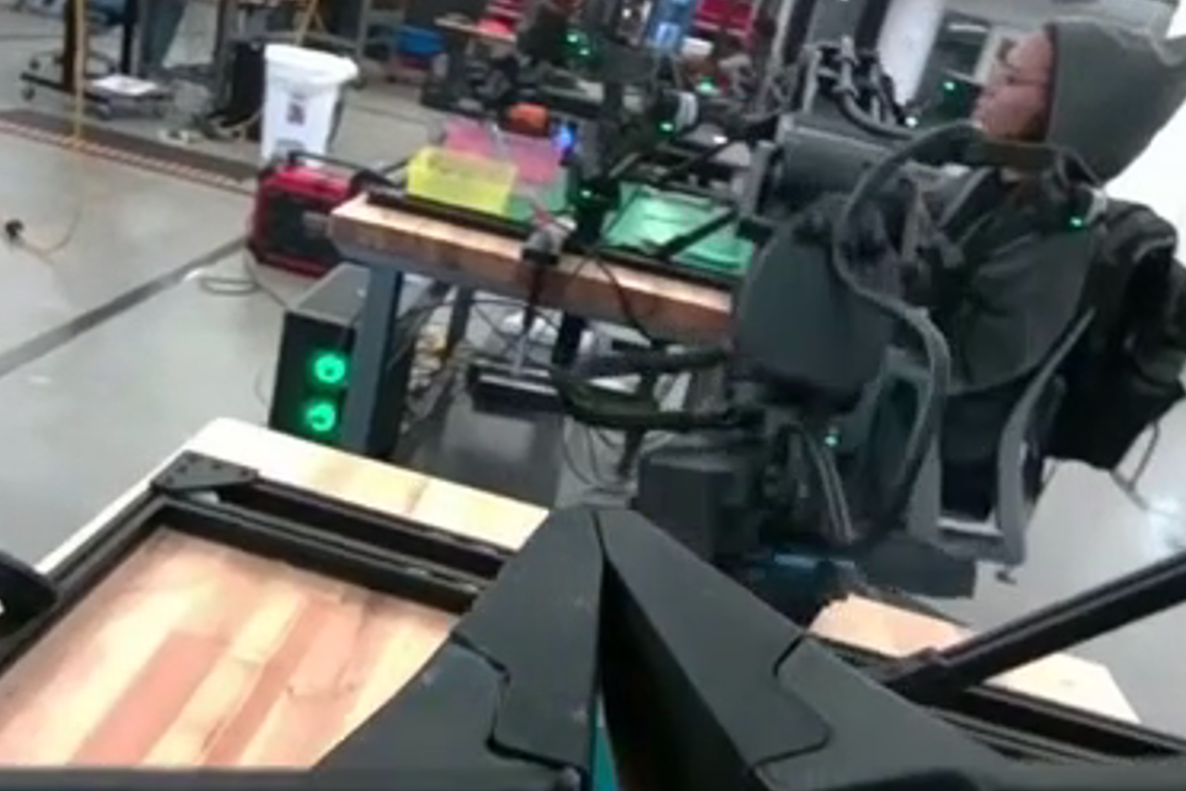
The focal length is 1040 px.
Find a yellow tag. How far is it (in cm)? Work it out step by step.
Location: (467, 180)
Opposite edges: (409, 168), (508, 190)
Span in pixels = sqrt((508 - 409)**2 + (190 - 168)**2) = 101 px
Actual span ~ 19.6 cm
Distance = focal length * actual span / span in pixels = 1040 * 19.6 / 101 = 201.8 cm
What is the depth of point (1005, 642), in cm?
65.0
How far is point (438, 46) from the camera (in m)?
5.440
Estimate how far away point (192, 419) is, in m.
2.834
